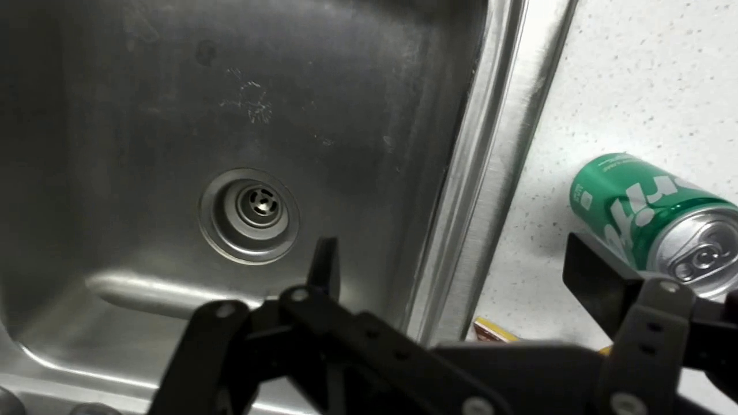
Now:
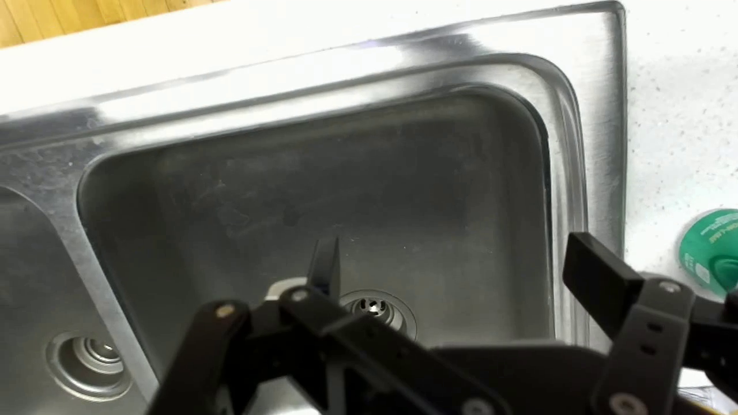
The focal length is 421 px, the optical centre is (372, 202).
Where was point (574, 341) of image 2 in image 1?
[444, 256]
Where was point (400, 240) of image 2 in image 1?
[313, 126]
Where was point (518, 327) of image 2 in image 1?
[397, 258]
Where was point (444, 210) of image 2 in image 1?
[368, 108]
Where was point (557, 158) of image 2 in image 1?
[493, 38]
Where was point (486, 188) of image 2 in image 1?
[417, 99]
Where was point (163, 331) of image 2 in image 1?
[2, 102]
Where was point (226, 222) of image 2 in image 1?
[131, 31]
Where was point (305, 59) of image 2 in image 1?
out of view
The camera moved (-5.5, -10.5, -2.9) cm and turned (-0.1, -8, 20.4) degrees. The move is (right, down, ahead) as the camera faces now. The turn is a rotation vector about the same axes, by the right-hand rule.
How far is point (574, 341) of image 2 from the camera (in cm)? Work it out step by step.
In image 1: (444, 256)
Lens distortion: small
With the camera's turn undone = (444, 256) rotated by (0.1, 8, -20.4) degrees = (520, 217)
Parallax in y = 217 - 341 = -124 px
Pixels from centre = 217 - 202 = 15 px
Depth = (focal length * move down - pixels from centre * move ahead) / parallax = (421 * (-10.5) - 15 * (-2.9)) / (-124) = (-4420.5 - (-43.5)) / (-124) = -4377 / (-124) = 35.3 cm
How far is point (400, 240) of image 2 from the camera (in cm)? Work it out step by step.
In image 1: (313, 126)
Lens distortion: small
With the camera's turn undone = (313, 126) rotated by (0.1, 8, -20.4) degrees = (348, 141)
Parallax in y = 141 - 240 = -99 px
Pixels from centre = 141 - 202 = -61 px
Depth = (focal length * move down - pixels from centre * move ahead) / parallax = (421 * (-10.5) - (-61) * (-2.9)) / (-99) = (-4420.5 - 176.9) / (-99) = -4597.4 / (-99) = 46.4 cm
